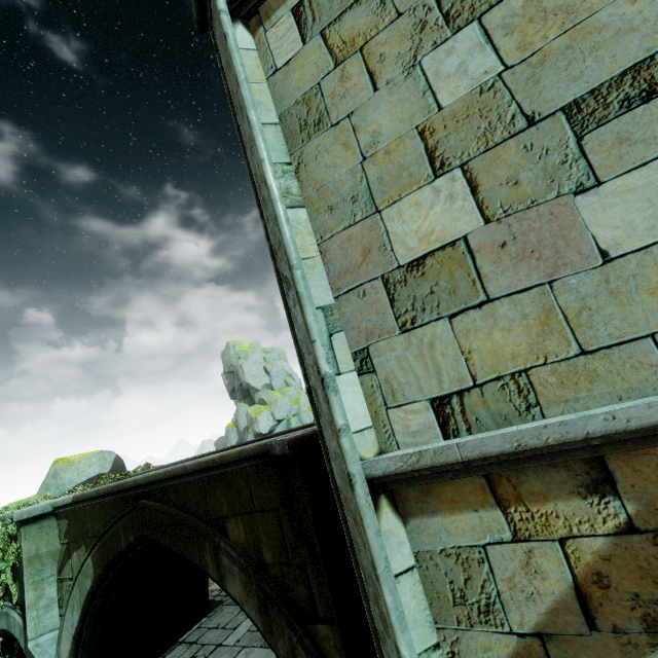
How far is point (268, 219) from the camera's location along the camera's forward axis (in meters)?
3.01

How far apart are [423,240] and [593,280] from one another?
100 centimetres

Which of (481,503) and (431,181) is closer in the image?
(481,503)

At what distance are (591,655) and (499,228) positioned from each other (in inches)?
93.3

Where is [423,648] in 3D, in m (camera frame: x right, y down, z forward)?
(0.58, 1.96, 2.02)

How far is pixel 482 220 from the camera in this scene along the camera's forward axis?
2.12 metres

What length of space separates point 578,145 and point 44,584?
13.5 meters

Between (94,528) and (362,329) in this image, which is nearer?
(362,329)

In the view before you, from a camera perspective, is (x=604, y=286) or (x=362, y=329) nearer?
(x=604, y=286)

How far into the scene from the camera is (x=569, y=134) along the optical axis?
1929 mm

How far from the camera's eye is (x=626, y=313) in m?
1.75

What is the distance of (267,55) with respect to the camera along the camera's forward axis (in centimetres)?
312

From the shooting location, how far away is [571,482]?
180cm

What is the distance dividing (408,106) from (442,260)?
1202 millimetres

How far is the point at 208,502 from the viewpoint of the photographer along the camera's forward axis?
20.9ft

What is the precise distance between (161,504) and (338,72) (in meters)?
8.06

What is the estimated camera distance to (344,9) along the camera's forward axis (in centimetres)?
274

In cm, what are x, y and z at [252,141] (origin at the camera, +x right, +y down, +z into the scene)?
(-70, -171, 300)

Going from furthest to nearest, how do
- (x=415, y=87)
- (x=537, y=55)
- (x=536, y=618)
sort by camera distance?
(x=415, y=87) → (x=537, y=55) → (x=536, y=618)

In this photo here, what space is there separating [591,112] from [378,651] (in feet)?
12.3

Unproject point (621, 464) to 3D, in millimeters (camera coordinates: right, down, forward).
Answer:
(1520, 703, 1710)

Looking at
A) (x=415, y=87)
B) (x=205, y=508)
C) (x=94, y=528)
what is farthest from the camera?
(x=94, y=528)

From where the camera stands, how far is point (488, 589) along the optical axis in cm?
195
